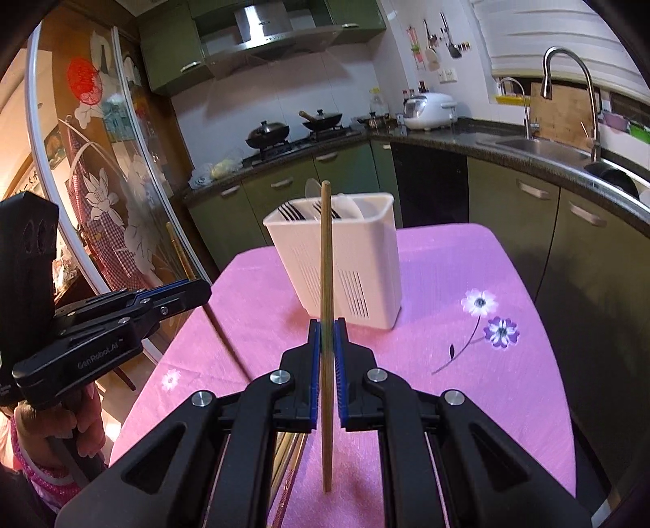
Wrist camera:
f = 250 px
the depth at the point at <452, 326> in m?

0.279 meters

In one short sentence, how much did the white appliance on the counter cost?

I can't tell its price from the photo.

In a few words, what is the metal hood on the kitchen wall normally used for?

Extracting cooking smoke and steam

Need depth of the point at <164, 116> from the camera. (in m)

1.352 meters

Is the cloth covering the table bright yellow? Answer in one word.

No

What's the depth to the white plastic utensil holder located at <365, 260> in m?

0.246 meters

Estimate the real-world distance between the point at <430, 124> and the white plastic utensil holder located at <365, 260>. (in m)

1.259 meters

